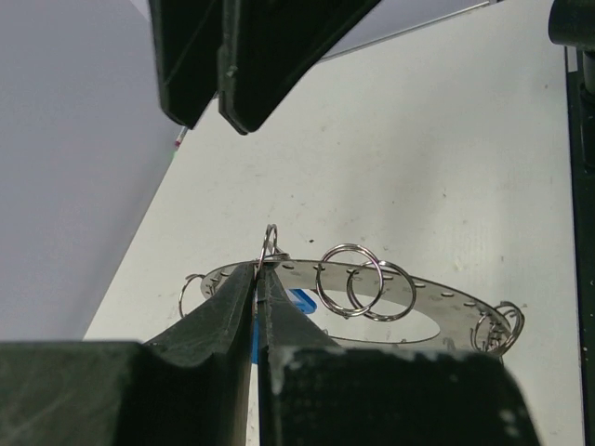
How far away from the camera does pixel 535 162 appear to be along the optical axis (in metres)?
0.438

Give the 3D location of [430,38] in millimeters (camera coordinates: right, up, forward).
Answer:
(207, 287, 640)

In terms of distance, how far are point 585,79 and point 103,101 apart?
2.534ft

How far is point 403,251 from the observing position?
0.458m

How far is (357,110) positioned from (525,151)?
26.0 centimetres

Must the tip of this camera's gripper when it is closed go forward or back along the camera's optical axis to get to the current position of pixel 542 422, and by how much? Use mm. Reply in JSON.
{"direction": "forward", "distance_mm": 167}

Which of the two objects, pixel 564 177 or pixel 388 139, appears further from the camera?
pixel 388 139

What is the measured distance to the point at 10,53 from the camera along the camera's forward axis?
2.093ft

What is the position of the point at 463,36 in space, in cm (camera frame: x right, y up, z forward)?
(24.2, 27.3, 60.5)

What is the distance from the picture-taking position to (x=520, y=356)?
34.7 centimetres

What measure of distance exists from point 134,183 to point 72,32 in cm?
30.6

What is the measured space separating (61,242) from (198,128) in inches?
14.58

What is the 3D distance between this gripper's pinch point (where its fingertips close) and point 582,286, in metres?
0.327

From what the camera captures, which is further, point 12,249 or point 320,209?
point 12,249

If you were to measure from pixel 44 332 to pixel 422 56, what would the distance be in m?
0.776

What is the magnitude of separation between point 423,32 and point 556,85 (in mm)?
255

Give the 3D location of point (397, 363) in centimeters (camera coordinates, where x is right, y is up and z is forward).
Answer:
(0.8, -1.2, 3.3)

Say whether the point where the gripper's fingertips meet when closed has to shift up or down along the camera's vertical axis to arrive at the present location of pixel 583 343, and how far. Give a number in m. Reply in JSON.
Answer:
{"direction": "down", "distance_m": 0.077}

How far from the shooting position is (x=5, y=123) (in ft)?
2.065

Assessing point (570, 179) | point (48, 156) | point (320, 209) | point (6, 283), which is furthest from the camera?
point (48, 156)

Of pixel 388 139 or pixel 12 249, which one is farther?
pixel 12 249

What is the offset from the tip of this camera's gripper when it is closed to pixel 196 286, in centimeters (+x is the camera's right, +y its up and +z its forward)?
(-13.9, -7.8, 45.5)

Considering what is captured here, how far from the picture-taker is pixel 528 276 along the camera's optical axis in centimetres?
37.8

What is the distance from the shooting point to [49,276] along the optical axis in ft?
2.238

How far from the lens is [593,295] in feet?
1.125

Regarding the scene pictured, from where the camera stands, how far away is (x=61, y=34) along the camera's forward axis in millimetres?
713

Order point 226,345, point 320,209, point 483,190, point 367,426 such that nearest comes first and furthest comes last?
point 367,426
point 226,345
point 483,190
point 320,209
